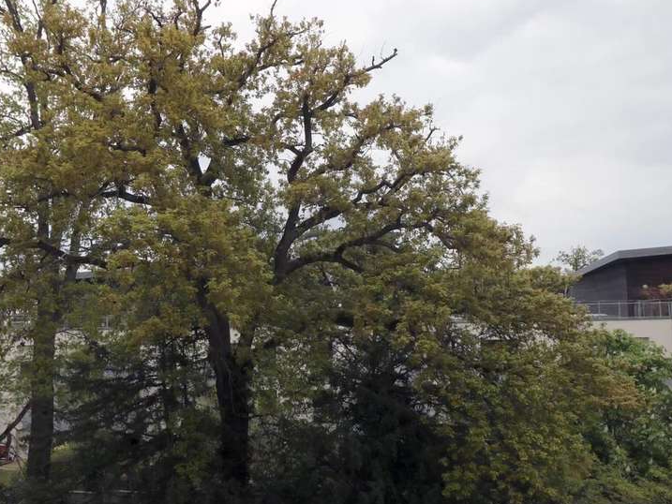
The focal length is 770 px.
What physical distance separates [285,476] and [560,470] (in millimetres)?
5056

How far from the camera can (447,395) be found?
12728 mm

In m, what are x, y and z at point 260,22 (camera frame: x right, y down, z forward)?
(-1.46, -4.38, 14.98)

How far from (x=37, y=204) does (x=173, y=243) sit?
3.04 metres

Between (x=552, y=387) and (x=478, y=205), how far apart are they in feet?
11.7

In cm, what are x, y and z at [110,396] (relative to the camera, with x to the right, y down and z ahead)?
(-432, 277, 1441)

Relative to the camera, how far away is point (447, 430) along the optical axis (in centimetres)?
1334

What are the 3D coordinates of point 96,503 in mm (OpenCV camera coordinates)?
(-4661, 4885, 14513)

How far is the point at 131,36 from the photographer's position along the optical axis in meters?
14.2

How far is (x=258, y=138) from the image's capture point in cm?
1431

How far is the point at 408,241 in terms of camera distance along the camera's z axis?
1517cm

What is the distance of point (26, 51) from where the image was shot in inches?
525

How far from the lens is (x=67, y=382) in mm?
14652

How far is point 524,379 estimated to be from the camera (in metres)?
12.9

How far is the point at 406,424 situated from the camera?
14.1 metres

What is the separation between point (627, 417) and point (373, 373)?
7.71m

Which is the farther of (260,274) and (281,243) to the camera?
(281,243)

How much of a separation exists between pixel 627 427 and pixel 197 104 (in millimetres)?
12830

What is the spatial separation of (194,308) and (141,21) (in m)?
5.55
